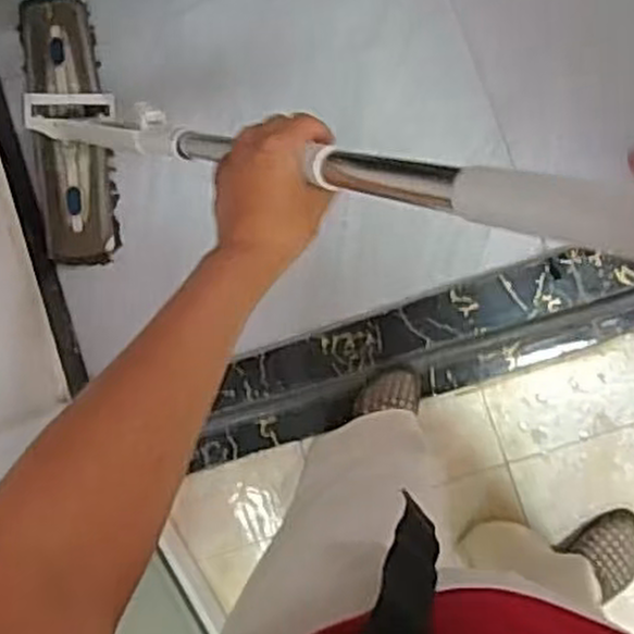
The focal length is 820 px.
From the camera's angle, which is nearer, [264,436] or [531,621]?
[531,621]

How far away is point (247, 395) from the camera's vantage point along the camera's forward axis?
1.392m

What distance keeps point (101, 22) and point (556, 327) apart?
36.84 inches

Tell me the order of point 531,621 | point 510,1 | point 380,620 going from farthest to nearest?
point 510,1, point 531,621, point 380,620

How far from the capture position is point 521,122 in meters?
1.328

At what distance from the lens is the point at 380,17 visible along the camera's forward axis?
1.346 m

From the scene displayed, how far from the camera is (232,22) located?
1357 millimetres

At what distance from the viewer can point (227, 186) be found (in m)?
0.567

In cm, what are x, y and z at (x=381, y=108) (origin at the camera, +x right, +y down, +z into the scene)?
(11.1, -36.1, 138.2)

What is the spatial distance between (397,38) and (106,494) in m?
1.133

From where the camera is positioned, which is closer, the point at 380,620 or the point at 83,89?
the point at 380,620

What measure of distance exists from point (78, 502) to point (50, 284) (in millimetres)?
1078

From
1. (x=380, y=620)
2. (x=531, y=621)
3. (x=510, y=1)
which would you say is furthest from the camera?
(x=510, y=1)

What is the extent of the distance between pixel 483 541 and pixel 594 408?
10.57 inches

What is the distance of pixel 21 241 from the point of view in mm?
1340

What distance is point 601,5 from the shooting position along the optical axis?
4.158ft

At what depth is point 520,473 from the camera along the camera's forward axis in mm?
1358

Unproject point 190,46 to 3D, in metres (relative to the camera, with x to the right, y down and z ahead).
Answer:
(-0.220, -0.470, 1.366)

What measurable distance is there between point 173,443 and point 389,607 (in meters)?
0.131

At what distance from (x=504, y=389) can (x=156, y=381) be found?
98.9cm

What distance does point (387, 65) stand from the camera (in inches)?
53.68

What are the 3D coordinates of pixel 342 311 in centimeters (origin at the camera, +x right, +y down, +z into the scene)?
(4.0, -1.2, 137.4)

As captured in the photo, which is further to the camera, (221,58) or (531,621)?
(221,58)
